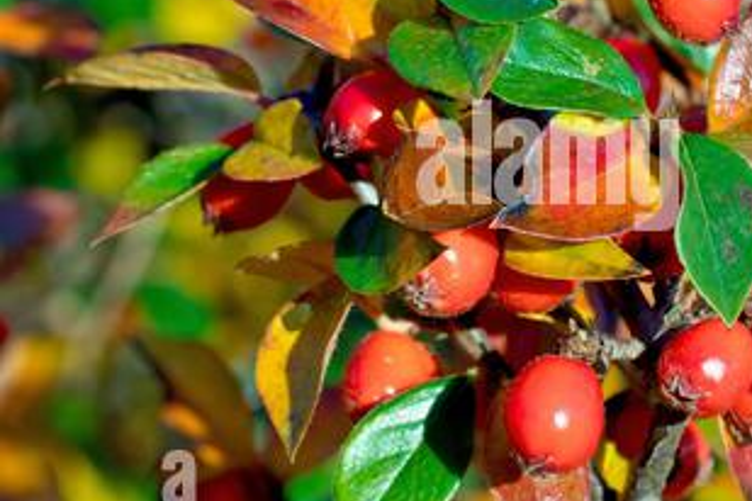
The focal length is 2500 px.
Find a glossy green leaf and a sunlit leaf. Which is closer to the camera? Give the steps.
Glossy green leaf: at (721, 222), depth: about 20.9 cm
Sunlit leaf: at (166, 71), depth: about 23.7 cm
Compare the depths: 20.9 < 23.7
Closer to the camera: glossy green leaf
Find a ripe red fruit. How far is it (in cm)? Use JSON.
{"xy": [556, 414], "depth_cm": 21.2}
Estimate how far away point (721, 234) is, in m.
0.208
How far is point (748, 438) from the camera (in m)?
0.229
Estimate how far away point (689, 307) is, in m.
0.220
